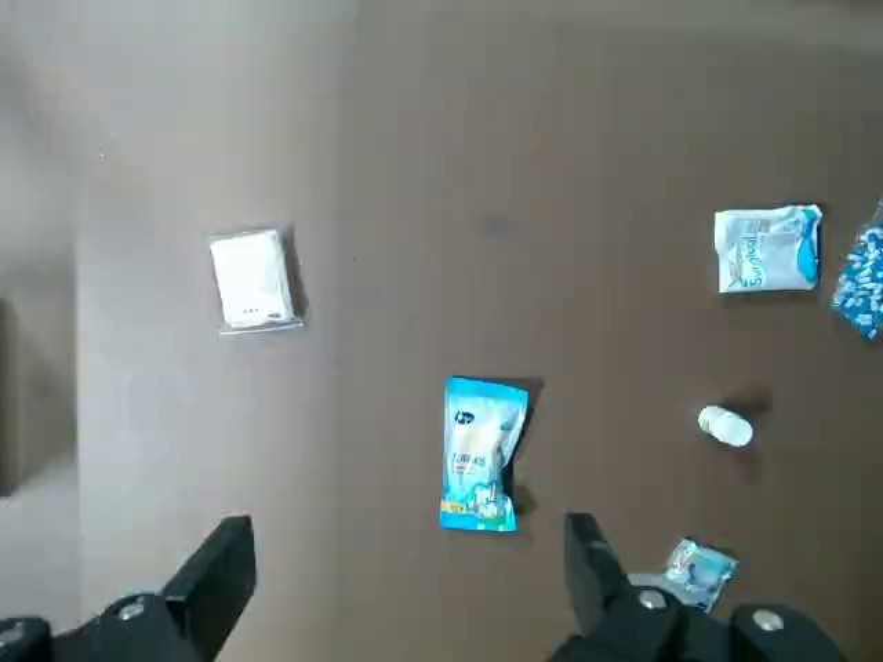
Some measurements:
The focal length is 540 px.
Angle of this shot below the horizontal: 84 deg
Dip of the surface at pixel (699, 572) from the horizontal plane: 2 deg
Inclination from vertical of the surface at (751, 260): 79 deg
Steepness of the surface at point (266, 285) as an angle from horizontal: 3 deg
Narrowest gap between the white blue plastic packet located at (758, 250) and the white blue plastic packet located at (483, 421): 242 mm
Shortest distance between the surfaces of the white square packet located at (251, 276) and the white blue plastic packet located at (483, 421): 175 mm
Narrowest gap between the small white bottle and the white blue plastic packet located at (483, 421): 197 mm
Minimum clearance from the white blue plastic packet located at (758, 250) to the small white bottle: 129 mm
